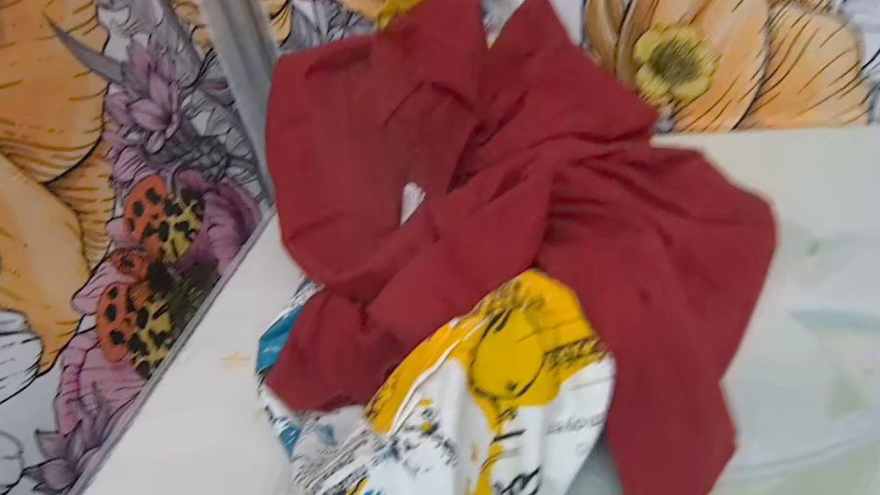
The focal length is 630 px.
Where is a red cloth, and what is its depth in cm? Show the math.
Location: (509, 128)
Endpoints: (267, 149), (751, 314)
Span in pixels = √((751 − 267)² + (314 − 149)²) = 511 px
Real span ≈ 31.6 cm
Distance from the camera = focal length × real span ÷ span in pixels = 630 × 31.6 ÷ 511 = 39.0 cm
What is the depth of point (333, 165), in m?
0.426
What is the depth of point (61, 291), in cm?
42.0
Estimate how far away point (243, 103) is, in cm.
58.9
